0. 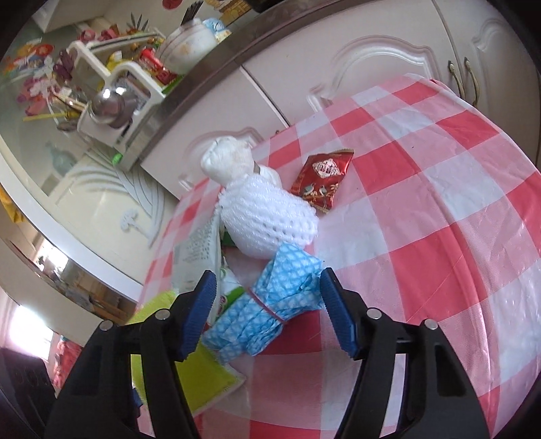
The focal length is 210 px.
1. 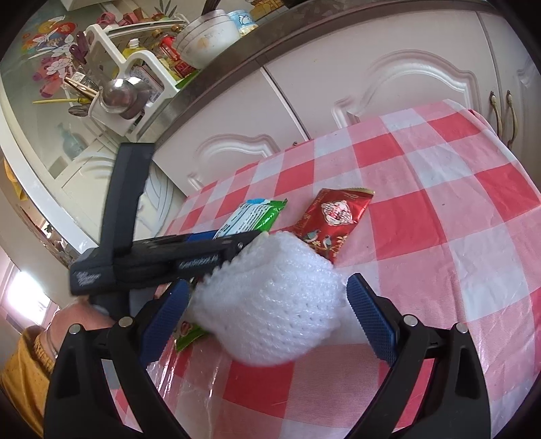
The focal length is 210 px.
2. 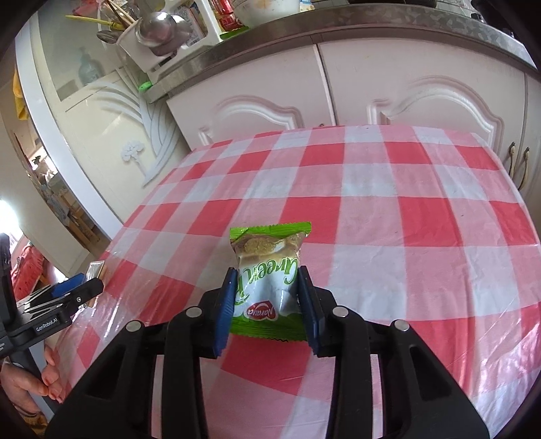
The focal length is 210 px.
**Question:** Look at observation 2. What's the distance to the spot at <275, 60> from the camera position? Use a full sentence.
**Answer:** Seen from the camera, the spot at <275, 60> lies at a depth of 11.1 in.

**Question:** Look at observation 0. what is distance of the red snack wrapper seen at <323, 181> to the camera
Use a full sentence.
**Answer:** The red snack wrapper seen at <323, 181> is at a depth of 7.4 in.

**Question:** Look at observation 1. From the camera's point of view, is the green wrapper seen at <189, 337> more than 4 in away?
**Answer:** Yes.

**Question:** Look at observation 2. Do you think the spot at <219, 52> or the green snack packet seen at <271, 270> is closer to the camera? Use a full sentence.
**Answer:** Between the green snack packet seen at <271, 270> and the spot at <219, 52>, the nearer to the camera turns out to be the green snack packet seen at <271, 270>.

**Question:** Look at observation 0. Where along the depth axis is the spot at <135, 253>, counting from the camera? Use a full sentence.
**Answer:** From where the picture was taken, the spot at <135, 253> is about 20.5 in away.

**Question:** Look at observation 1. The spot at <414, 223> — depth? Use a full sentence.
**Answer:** The estimated depth of the spot at <414, 223> from the camera is 5.0 in.

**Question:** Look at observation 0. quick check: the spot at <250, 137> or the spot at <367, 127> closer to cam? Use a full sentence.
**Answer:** For the spot at <250, 137> versus the spot at <367, 127>, closer to the camera is the spot at <367, 127>.

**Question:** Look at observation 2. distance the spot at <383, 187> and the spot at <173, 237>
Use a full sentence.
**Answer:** The real-world distance between the spot at <383, 187> and the spot at <173, 237> is approximately 9.5 in.

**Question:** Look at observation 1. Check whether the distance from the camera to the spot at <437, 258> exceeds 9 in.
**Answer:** No.

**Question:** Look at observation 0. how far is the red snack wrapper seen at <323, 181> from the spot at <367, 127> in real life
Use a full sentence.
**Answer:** The red snack wrapper seen at <323, 181> lies at a distance from the spot at <367, 127> of about 4.1 in.

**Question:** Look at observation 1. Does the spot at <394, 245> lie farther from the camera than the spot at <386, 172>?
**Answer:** No.

